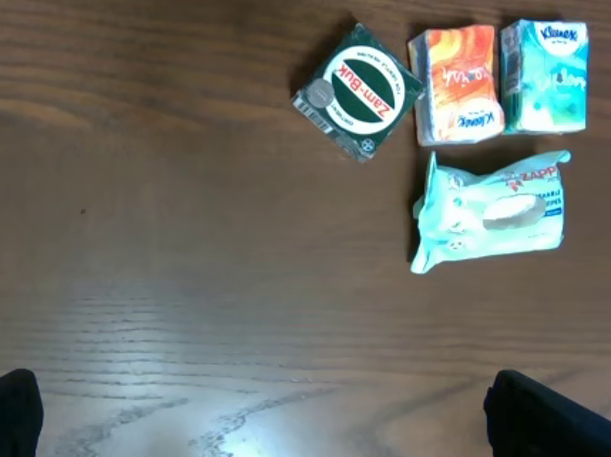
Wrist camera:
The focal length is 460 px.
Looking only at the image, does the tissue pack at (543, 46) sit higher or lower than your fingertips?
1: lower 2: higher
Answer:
2
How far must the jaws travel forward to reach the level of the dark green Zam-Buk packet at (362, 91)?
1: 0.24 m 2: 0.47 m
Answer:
1
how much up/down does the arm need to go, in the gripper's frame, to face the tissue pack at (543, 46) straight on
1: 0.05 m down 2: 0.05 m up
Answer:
2
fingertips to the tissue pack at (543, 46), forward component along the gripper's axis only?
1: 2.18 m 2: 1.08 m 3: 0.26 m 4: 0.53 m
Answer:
3
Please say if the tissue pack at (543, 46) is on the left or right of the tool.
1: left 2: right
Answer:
2
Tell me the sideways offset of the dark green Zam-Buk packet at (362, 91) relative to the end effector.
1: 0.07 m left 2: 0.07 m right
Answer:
2
